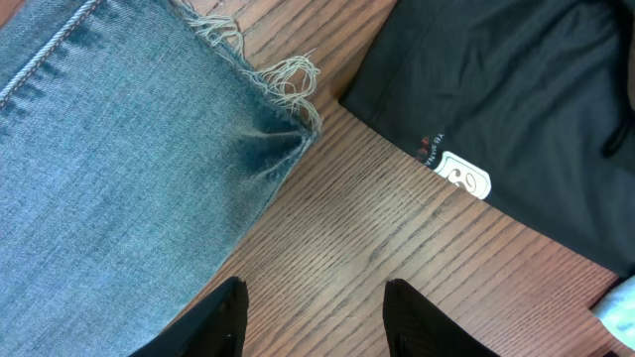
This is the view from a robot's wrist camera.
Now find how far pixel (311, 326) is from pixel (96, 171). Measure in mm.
Straight line: 151 mm.
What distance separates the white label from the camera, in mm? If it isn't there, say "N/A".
179 mm or so.
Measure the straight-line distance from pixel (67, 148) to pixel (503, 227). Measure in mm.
Roughly 243 mm.
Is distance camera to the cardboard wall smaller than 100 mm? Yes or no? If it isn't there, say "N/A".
N/A
